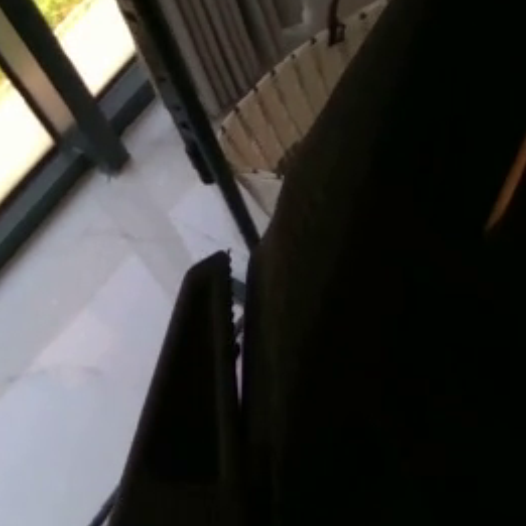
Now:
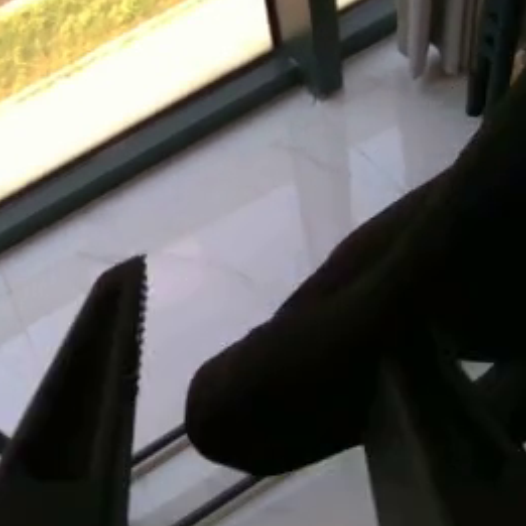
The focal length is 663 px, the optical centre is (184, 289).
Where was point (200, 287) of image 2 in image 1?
[59, 397]
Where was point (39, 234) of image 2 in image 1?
out of view
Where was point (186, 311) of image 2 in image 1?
[52, 426]
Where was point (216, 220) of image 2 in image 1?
[56, 326]
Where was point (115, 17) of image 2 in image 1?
out of view
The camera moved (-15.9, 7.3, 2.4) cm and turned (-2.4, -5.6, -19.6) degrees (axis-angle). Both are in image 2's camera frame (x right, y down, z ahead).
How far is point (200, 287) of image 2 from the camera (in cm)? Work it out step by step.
Match in image 1: (59, 397)
Lens distortion: small
Corrected for the turn = (59, 397) rotated by (2.4, 5.6, 19.6) degrees = (101, 331)
Shift in x = 101 - 200 = -99 px
Pixels from centre = 101 - 184 = -83 px
Depth = (focal length * move right - pixels from centre * move ahead) / shift = (663 * (-15.9) - (-83) * 2.4) / (-99) = (-10541.7 - (-199.2)) / (-99) = -10342.5 / (-99) = 104.5 cm
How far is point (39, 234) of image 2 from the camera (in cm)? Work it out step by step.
Match in image 1: out of view, so can't triangulate
Estimated depth ~ 114.4 cm
